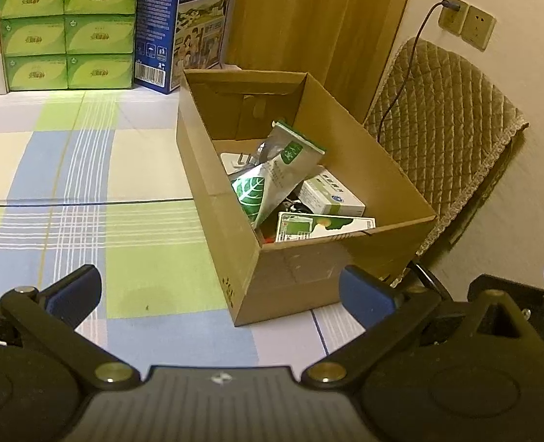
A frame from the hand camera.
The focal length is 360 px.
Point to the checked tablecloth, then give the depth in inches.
x=9, y=182, 16.6 in
